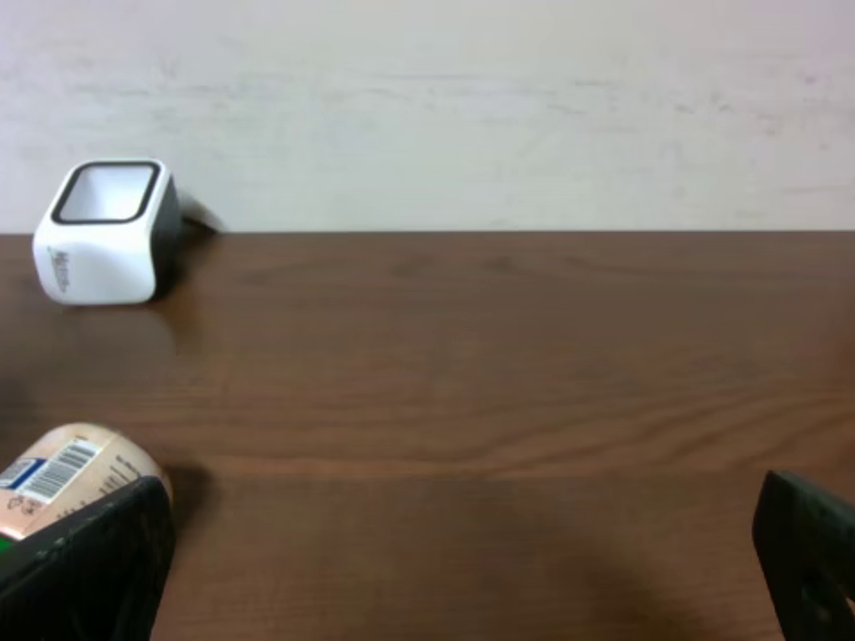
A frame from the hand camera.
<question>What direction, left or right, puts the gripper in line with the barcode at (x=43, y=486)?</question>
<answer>Left.</answer>
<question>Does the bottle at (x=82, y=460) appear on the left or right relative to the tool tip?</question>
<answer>Left.</answer>
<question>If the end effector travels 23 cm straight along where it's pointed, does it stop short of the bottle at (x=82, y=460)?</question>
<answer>No.</answer>
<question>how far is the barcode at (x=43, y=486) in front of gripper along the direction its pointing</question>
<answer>10.1 cm.</answer>
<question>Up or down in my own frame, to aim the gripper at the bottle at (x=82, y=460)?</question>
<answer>Down.</answer>
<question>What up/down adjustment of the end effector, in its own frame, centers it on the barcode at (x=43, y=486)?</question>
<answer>Down by 8.0 cm.</answer>
